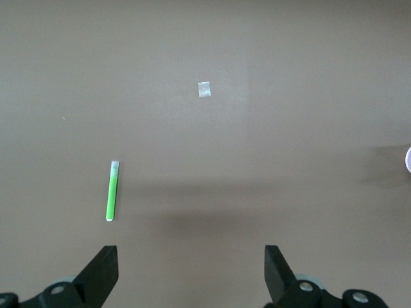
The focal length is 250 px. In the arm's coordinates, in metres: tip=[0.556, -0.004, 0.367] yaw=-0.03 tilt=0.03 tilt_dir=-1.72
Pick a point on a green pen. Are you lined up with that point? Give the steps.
Green pen: pixel (112, 192)
Where the gripper would land: (203, 164)
Offset right in the image ≈ -0.196 m
Offset up in the image ≈ -0.057 m
Image right, in the arm's axes = (cos(yaw), sin(yaw)) = (cos(-0.03), sin(-0.03)) = (1.000, -0.030)
Image up, in the arm's axes = (-sin(yaw), cos(yaw)) = (0.030, 1.000)
Move = offset right · image right + offset up · image up = -0.196 · (1.000, -0.030) + (-0.057) · (0.030, 1.000) = (-0.198, -0.051) m
Goal = tip + move = (0.556, -0.004) + (-0.198, -0.051) = (0.358, -0.055) m
Distance to move = √((-0.198)² + (-0.051)²) = 0.204 m
Lined up (within 0.02 m)? 0.204 ≥ 0.02, so no
